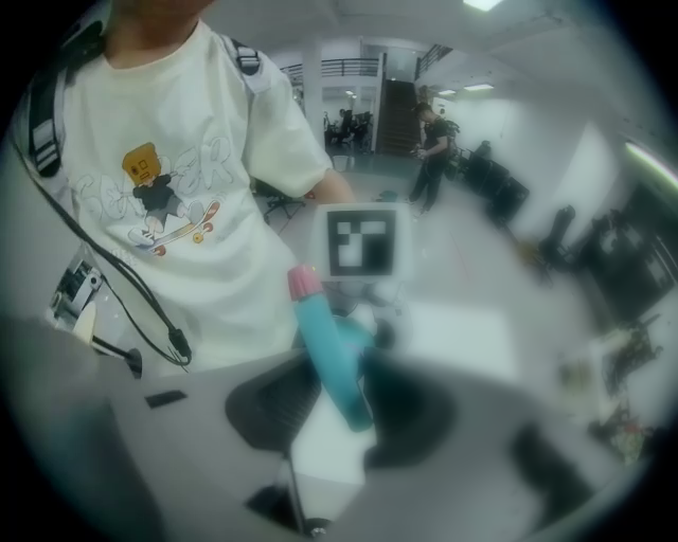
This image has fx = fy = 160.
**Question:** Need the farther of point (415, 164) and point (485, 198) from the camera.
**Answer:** point (415, 164)

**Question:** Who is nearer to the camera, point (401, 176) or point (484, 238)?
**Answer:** point (484, 238)

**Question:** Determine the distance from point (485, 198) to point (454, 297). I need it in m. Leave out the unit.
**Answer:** 2.70

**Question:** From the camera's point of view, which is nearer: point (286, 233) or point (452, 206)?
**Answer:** point (286, 233)

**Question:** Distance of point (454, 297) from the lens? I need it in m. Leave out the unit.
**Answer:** 1.45

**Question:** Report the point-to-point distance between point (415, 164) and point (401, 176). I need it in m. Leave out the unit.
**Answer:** 1.28

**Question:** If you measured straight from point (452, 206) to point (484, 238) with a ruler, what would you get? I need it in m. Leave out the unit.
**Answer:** 0.98

